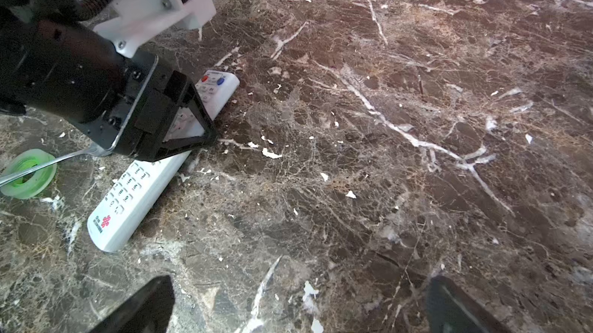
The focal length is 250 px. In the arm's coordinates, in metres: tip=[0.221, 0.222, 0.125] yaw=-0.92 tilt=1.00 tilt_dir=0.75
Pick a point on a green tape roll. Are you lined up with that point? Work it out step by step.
Green tape roll: pixel (27, 186)
Where the gripper would land if lowered vertically: (316, 297)
Error right in the image ≈ -0.298 m
Error up in the image ≈ 0.097 m
Image right, in the arm's axes = (cos(yaw), sin(yaw)) = (cos(-0.92), sin(-0.92)) = (0.606, -0.796)
Image up, in the arm's axes = (-sin(yaw), cos(yaw)) = (0.796, 0.606)
Move = error right · image right + error up · image up = -0.298 · (0.606, -0.796) + 0.097 · (0.796, 0.606) = (-0.103, 0.296) m
New position = tip + move = (0.221, 0.222) + (-0.103, 0.296) = (0.118, 0.518) m
Distance to move = √((-0.103)² + 0.296²) = 0.313 m
Lined up (within 0.02 m)? 0.313 ≥ 0.02, so no
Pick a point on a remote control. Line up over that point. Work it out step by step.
Remote control: pixel (115, 218)
Where the gripper would land if lowered vertically: (316, 297)
Error right in the image ≈ -0.170 m
Error up in the image ≈ 0.056 m
Image right, in the arm's axes = (cos(yaw), sin(yaw)) = (cos(-0.92), sin(-0.92)) = (0.606, -0.796)
Image up, in the arm's axes = (-sin(yaw), cos(yaw)) = (0.796, 0.606)
Move = error right · image right + error up · image up = -0.170 · (0.606, -0.796) + 0.056 · (0.796, 0.606) = (-0.058, 0.169) m
New position = tip + move = (0.221, 0.222) + (-0.058, 0.169) = (0.163, 0.391) m
Distance to move = √((-0.058)² + 0.169²) = 0.179 m
Already lined up (within 0.02 m)? 0.179 ≥ 0.02, so no
